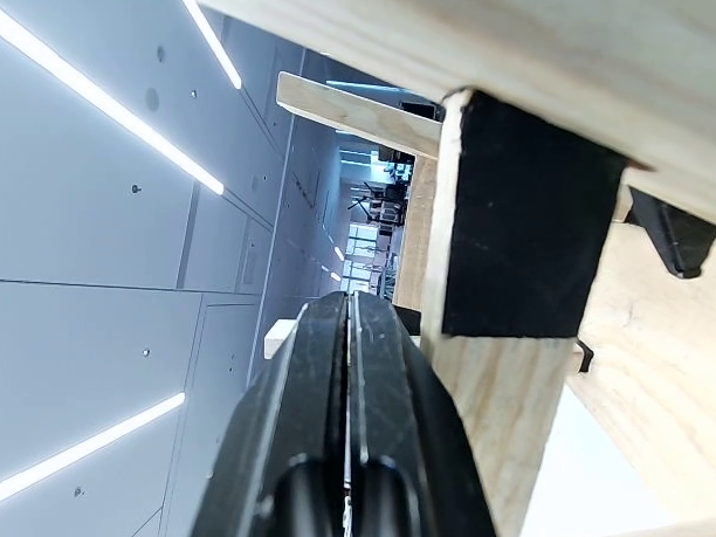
From where this photo was taken, how far away is the spot at column 487, row 469? Around 3.3 inches.
Estimate, in the real 3D scene, the distance from the spot at column 505, row 164 to the spot at column 523, row 243. Around 0.6 inches.
Tell me the distance between the camera and the spot at column 502, row 152. Around 2.6 inches.
What is the direct line distance between the spot at column 559, row 152 and the spot at column 487, row 469? Around 2.9 inches.
How far is the spot at column 523, row 243 from me, looking through this camera? Around 2.8 inches.
